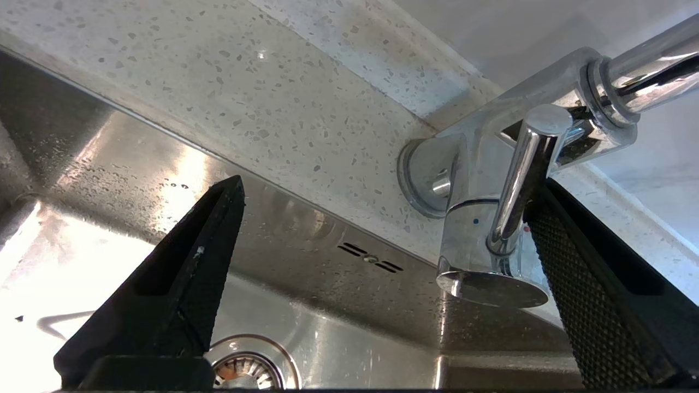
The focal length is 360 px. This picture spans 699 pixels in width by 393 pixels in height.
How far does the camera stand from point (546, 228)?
0.322ft

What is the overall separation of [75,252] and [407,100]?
1.014 feet

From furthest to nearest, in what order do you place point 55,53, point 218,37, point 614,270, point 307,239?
point 307,239
point 218,37
point 55,53
point 614,270

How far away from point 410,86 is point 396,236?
0.341 ft

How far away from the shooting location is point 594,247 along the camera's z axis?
8.1 cm

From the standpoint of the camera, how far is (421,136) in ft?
0.852

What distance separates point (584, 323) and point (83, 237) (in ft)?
1.210

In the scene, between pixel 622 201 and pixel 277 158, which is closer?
pixel 277 158

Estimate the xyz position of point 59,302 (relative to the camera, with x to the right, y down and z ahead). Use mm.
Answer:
(-244, 85, 292)

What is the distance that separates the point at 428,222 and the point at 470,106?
8.8cm

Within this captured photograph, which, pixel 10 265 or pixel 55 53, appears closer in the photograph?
pixel 55 53

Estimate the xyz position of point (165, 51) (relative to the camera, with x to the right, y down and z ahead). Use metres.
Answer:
(-0.090, -0.074, 0.171)

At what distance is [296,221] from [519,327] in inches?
8.94

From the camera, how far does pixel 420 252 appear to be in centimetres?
22.4

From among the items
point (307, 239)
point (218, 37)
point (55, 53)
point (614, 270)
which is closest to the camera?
point (614, 270)

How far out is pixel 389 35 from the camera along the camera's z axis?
21.1 cm

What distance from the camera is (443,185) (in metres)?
0.229

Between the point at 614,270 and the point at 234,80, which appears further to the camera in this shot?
the point at 234,80

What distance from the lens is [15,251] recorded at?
28.8 cm

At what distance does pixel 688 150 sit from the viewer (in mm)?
235

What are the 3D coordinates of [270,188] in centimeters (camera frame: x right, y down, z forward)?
(-4.3, -0.7, 19.0)

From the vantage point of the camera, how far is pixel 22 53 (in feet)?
0.478

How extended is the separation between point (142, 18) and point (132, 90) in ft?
0.129
